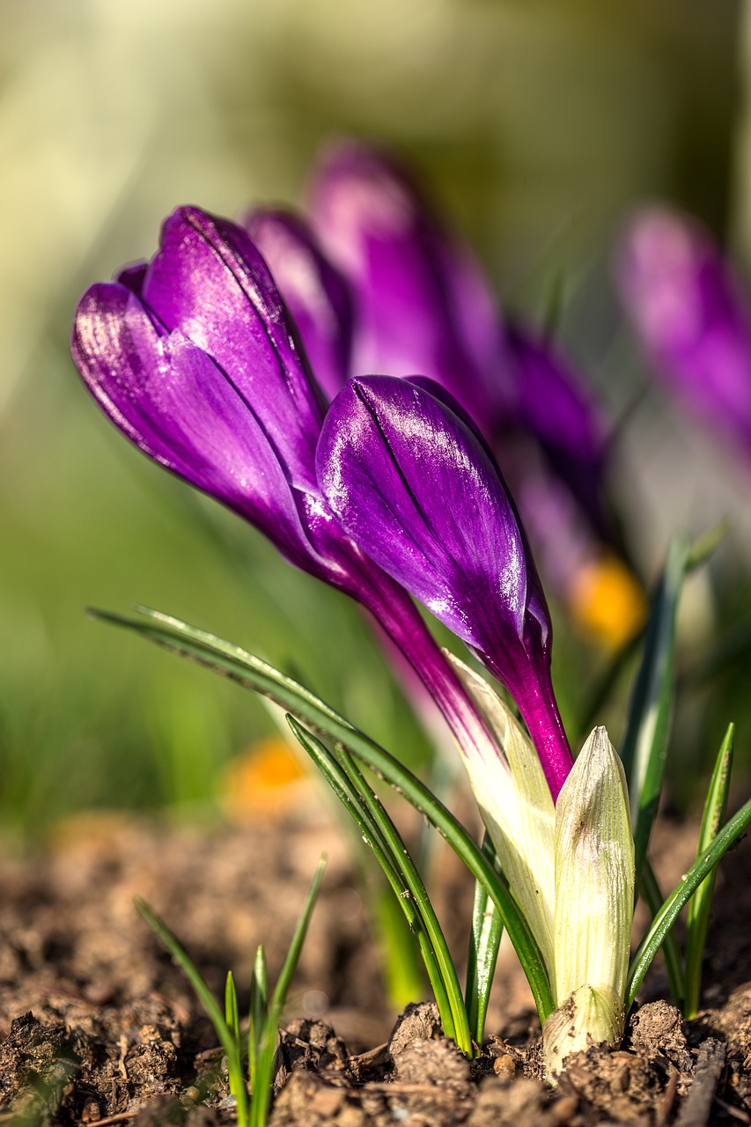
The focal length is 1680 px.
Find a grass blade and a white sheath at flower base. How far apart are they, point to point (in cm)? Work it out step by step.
Grass blade: pixel (357, 747), depth ≈ 17.3 cm
White sheath at flower base: pixel (590, 904), depth ≈ 17.4 cm
Gap in the image plane ≈ 2.9 cm
Depth gap = 17.4 - 17.3 = 0.1 cm
Distance = √(gap in the image plane² + depth gap²) = √(2.9² + 0.1²) = 2.9 cm
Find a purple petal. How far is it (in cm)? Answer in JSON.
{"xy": [445, 535], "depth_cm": 17.1}
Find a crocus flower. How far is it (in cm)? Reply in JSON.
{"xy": [239, 415], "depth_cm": 17.4}
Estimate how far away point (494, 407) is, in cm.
26.3
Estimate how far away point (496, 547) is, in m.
0.171
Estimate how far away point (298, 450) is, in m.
0.177
